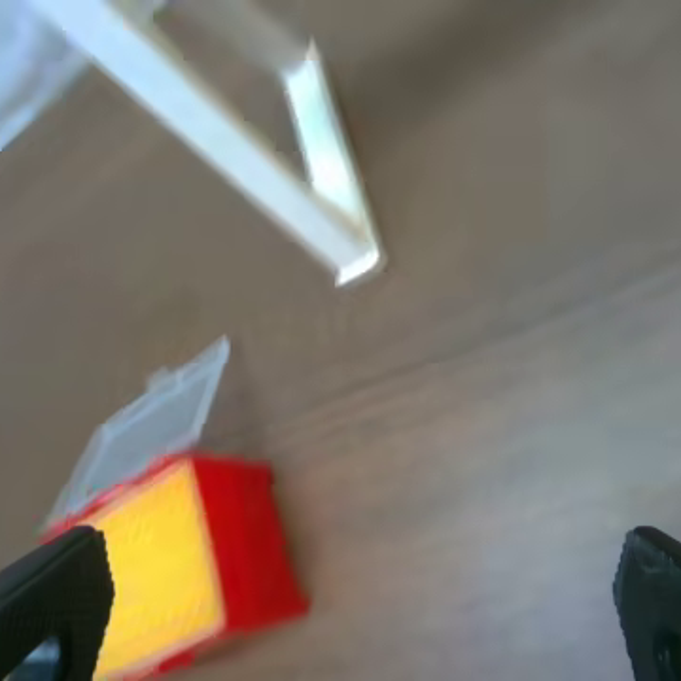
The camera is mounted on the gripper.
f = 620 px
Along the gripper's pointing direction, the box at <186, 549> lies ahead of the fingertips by 132 millimeters.
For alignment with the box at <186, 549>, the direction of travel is left.
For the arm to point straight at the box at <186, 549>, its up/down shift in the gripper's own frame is 145 millimeters down.
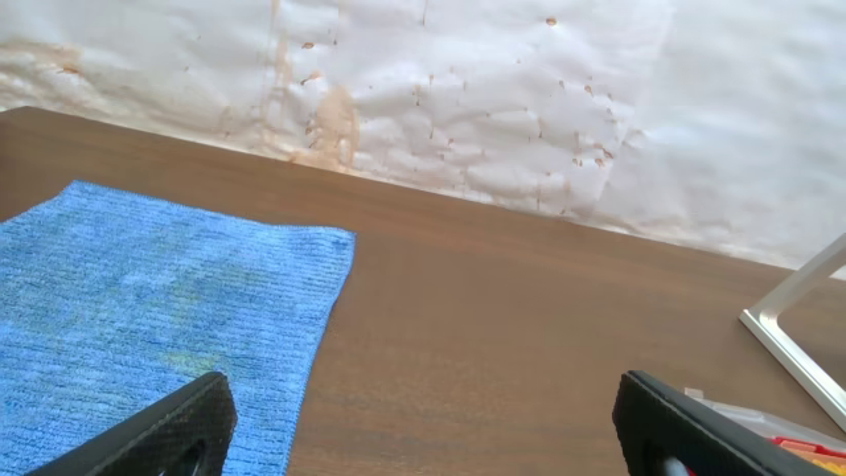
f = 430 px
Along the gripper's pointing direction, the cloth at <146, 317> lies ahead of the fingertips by 168 millimeters.
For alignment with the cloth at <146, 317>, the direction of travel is left.
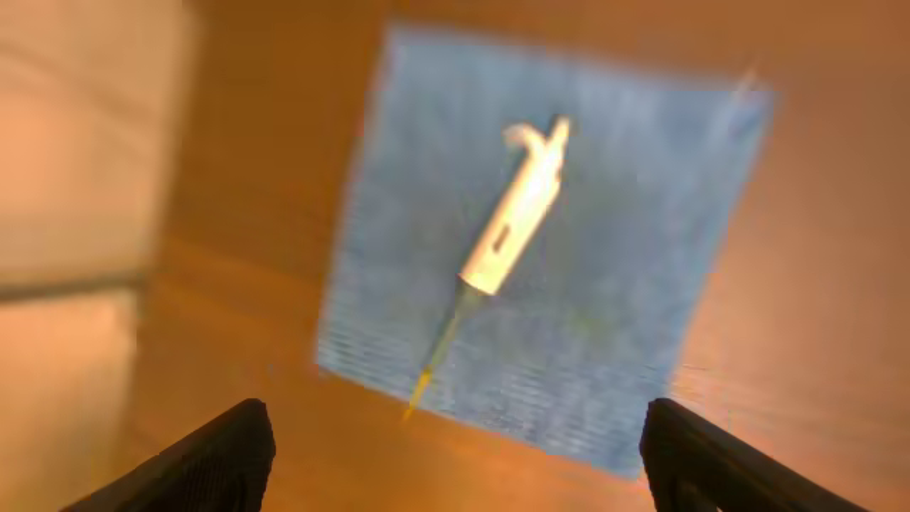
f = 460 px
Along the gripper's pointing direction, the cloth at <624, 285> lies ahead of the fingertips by 201 millimeters.
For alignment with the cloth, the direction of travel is right.
